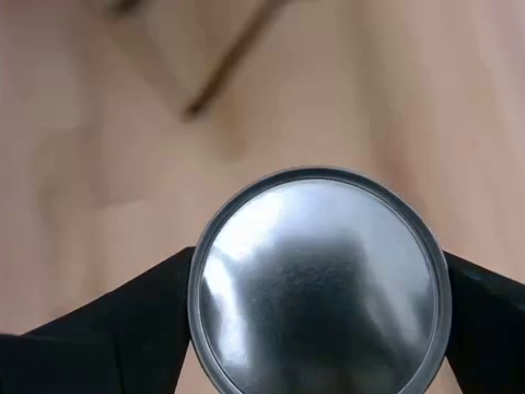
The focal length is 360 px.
How far are the pincers' tips from the can? -> 25 mm
